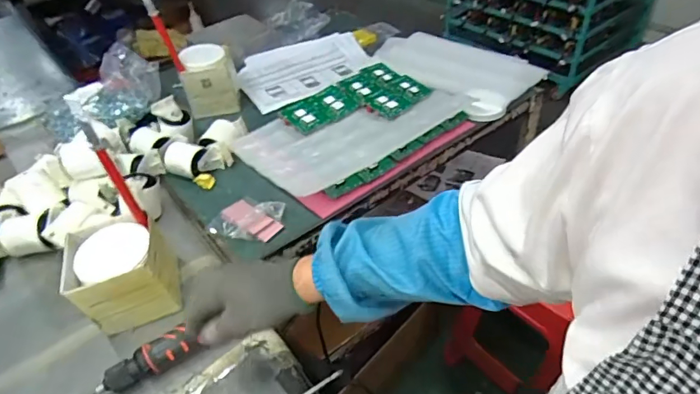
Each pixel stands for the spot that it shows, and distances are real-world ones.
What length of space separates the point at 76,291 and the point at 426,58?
0.946 meters

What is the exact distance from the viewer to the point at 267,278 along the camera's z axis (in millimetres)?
480

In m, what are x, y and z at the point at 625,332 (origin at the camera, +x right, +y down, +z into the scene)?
(0.131, 0.064, 0.208)

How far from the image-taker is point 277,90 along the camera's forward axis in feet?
3.629

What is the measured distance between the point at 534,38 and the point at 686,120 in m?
2.541

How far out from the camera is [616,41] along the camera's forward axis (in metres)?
2.377

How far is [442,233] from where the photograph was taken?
15.76 inches

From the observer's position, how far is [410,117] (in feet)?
2.914

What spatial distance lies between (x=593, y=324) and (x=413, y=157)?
2.024 ft

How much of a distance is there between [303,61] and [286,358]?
84.6 centimetres

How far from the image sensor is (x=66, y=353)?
0.613 metres

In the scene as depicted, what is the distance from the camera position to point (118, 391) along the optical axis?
54.7 centimetres

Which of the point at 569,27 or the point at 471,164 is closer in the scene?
the point at 471,164

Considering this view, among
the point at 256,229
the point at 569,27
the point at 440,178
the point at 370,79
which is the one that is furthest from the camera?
the point at 569,27

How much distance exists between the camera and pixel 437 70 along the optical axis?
3.882 feet

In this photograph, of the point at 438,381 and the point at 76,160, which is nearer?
the point at 76,160

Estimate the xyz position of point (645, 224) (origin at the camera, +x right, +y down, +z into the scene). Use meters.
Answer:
(0.134, 0.012, 0.200)

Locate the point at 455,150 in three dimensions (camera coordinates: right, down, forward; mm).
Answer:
(208, -91, 881)

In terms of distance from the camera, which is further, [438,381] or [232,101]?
[438,381]

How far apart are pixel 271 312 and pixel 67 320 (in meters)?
0.371

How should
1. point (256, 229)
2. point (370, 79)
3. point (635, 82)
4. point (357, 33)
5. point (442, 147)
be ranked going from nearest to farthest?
point (635, 82)
point (256, 229)
point (442, 147)
point (370, 79)
point (357, 33)

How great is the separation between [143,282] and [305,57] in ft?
2.636

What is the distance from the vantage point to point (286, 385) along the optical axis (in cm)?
53.4
